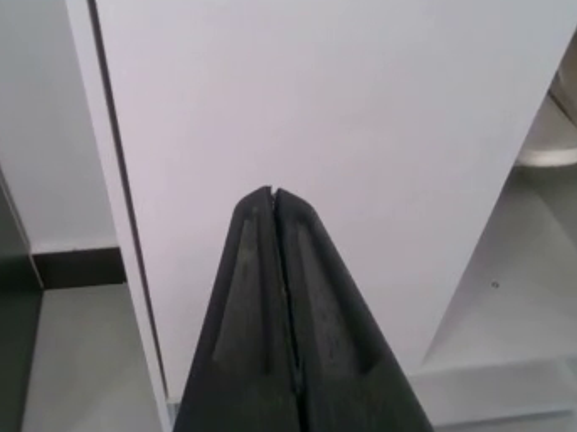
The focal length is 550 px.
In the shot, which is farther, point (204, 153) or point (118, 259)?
point (118, 259)

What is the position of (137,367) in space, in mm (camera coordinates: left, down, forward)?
(192, 191, 681)

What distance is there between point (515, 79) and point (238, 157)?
0.157 meters

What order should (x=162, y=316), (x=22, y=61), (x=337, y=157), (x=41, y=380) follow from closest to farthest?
(x=337, y=157) < (x=162, y=316) < (x=22, y=61) < (x=41, y=380)

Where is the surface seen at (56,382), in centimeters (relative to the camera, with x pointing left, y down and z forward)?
(28.8, 20.7, 65.8)

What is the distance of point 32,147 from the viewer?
603 millimetres

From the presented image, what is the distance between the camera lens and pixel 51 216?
67.8 cm

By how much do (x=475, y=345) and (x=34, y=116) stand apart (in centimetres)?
51.9

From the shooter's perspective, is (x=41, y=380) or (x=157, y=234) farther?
(x=41, y=380)

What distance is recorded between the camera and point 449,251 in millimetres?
421

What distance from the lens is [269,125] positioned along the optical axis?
303 millimetres

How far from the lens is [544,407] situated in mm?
669

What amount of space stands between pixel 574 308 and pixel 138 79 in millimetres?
542

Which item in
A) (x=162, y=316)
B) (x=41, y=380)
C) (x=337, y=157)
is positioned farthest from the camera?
(x=41, y=380)

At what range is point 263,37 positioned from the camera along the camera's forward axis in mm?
265

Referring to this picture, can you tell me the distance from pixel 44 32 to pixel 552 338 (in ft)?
1.941

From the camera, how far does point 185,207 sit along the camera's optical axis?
0.333 m

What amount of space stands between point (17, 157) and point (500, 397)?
61.8cm

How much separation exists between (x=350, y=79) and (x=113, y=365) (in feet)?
1.730

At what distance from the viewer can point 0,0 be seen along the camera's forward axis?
48.9 cm

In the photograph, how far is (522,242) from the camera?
67.7cm

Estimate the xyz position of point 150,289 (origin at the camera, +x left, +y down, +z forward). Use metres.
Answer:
(0.097, 0.052, 0.380)
